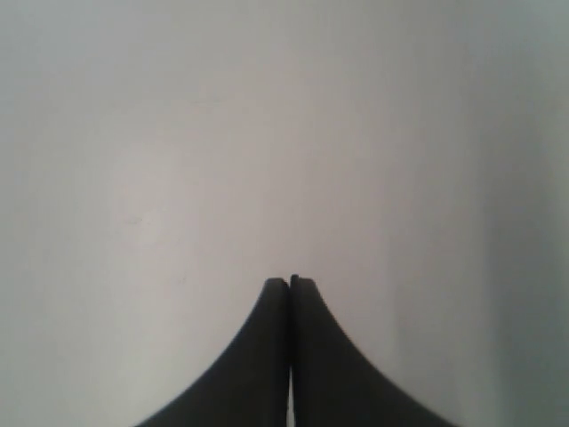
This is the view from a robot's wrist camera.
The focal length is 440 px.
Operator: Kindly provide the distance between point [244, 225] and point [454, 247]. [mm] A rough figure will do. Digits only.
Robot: 145
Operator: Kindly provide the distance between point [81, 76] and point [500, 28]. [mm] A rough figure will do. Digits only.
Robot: 311
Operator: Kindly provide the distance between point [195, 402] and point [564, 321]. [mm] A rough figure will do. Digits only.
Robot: 301
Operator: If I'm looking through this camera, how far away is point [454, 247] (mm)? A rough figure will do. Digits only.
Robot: 299
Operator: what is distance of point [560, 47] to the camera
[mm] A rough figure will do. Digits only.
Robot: 321
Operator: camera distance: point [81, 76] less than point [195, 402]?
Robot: no
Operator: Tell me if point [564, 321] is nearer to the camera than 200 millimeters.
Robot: no
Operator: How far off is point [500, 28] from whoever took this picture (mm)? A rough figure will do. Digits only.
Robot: 323
